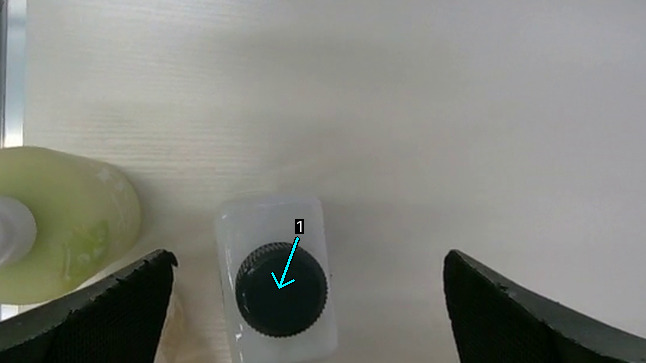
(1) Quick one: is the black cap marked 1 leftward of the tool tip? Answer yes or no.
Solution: yes
